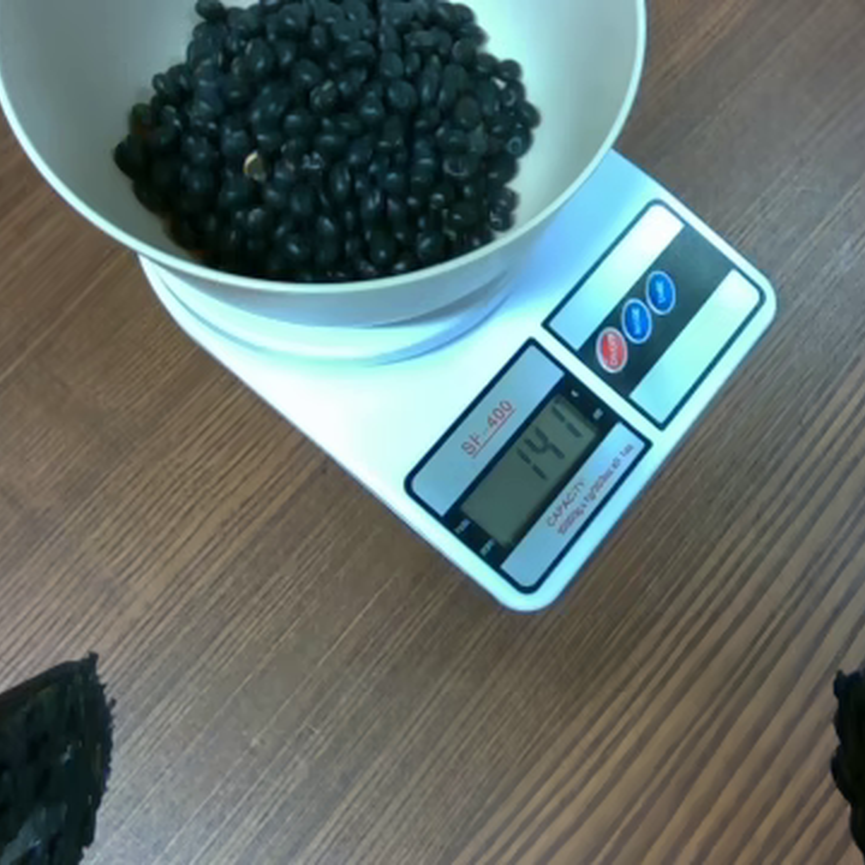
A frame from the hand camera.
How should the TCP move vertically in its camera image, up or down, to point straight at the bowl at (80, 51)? In the picture, up.
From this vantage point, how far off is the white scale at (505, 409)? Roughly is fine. The camera is 10 inches from the white scale.
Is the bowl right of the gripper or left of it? Easy: left.
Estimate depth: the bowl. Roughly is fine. Looks like 9 inches.
